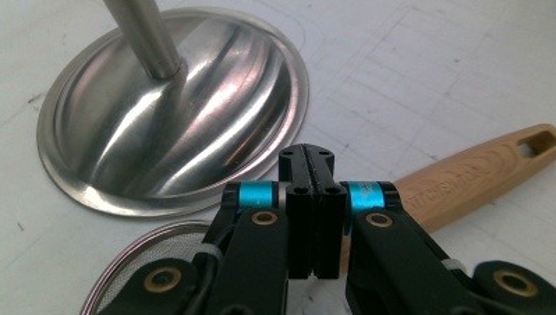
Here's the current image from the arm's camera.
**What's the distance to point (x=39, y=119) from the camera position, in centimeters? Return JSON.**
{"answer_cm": 16.1}

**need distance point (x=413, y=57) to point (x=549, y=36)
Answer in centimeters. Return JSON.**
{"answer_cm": 8.4}

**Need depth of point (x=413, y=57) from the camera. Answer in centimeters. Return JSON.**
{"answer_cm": 17.7}

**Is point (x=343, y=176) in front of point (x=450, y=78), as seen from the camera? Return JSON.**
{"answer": true}

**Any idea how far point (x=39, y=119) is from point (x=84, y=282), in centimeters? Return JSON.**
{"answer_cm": 9.6}

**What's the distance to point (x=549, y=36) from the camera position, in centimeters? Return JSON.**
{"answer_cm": 18.1}

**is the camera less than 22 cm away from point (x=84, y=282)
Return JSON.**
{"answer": true}

